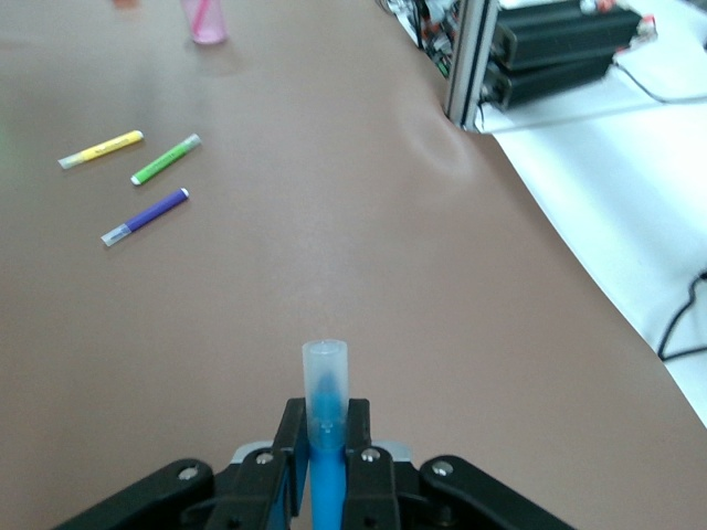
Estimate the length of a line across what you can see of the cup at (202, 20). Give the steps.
Physical span ≈ 7.3 cm
Opposite edges: (189, 23), (222, 17)
Apparent span = √((222 − 189)² + (23 − 17)²) = 34 px
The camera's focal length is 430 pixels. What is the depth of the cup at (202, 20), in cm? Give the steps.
Distance from the camera = focal length × physical span ÷ apparent span = 430 × 7.3 ÷ 34 = 92.3 cm
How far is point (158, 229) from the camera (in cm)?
59.4
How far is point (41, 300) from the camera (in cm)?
52.3
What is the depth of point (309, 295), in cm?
51.9
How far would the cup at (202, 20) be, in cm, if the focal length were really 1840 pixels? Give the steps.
Distance from the camera = focal length × physical span ÷ apparent span = 1840 × 7.3 ÷ 34 = 395.1 cm
